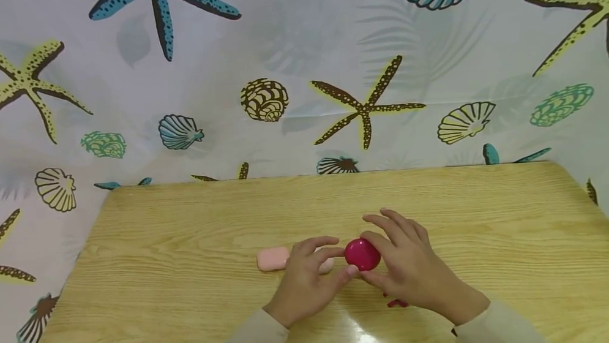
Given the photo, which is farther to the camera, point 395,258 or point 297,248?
point 297,248

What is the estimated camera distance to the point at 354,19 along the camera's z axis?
0.428m

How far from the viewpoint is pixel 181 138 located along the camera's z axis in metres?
0.558

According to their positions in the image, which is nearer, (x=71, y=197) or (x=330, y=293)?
(x=330, y=293)

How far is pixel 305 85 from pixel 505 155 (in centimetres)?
46.4

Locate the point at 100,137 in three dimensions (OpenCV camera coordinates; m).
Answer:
(-0.397, -0.074, 0.558)

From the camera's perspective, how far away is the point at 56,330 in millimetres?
480

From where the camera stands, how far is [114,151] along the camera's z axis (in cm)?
60.4

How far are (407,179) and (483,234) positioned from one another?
0.173m

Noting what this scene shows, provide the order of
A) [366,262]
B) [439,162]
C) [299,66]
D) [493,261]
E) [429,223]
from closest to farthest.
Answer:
1. [366,262]
2. [299,66]
3. [493,261]
4. [429,223]
5. [439,162]

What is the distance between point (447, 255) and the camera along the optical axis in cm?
56.3

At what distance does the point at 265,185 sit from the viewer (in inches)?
27.07

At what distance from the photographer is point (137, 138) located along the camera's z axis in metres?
0.569

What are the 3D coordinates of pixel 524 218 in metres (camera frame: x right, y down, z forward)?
(0.393, 0.095, 0.603)

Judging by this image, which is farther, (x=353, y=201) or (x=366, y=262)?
(x=353, y=201)

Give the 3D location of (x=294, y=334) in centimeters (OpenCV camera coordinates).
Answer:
(-1.6, 27.5, 46.8)

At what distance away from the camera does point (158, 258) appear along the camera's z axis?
569 millimetres

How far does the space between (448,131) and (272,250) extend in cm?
41.2

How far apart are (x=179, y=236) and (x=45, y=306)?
0.252 meters

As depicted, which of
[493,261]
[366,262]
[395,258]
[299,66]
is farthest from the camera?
[493,261]

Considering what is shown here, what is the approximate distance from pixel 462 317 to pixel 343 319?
7.50 inches

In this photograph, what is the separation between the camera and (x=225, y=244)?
585 millimetres

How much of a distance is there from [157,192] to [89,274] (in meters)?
0.225
